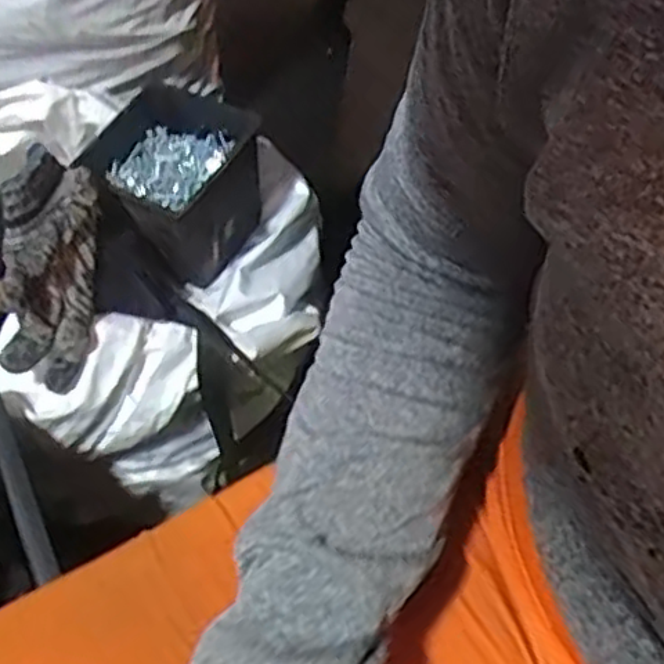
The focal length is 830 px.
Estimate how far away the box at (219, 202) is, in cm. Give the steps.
Endpoints: (126, 106), (253, 232)
Real span ≈ 16.5 cm
Span in pixels = sqrt((253 - 126)^2 + (232 - 106)^2) = 179 px
Depth = focal length * real span / span in pixels = 830 * 16.5 / 179 = 76.5 cm
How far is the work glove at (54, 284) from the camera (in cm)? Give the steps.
Endpoints: (48, 151), (48, 388)
Real span ≈ 18.9 cm
Span in pixels = 388 - 151 = 237 px
Depth = focal length * real span / span in pixels = 830 * 18.9 / 237 = 66.2 cm
